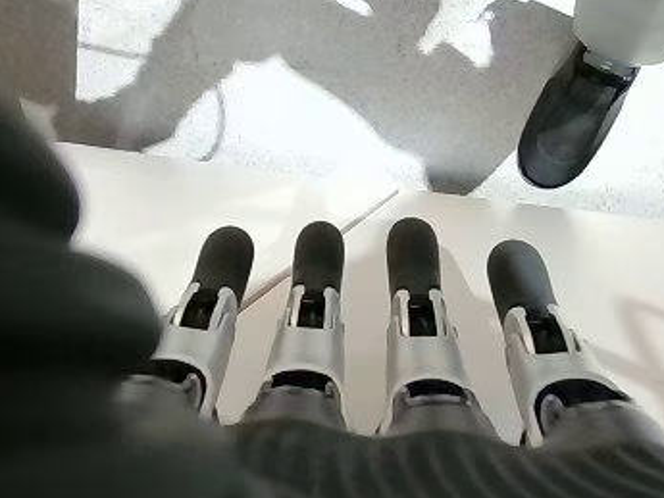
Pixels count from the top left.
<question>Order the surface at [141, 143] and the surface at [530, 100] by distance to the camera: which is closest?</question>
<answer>surface at [530, 100]</answer>
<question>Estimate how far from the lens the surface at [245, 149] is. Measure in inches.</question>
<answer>21.6</answer>
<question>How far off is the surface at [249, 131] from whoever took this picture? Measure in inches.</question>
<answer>21.4</answer>
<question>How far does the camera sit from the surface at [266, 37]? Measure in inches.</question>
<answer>20.7</answer>
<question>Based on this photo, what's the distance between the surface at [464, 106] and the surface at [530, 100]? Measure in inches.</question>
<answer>2.1</answer>
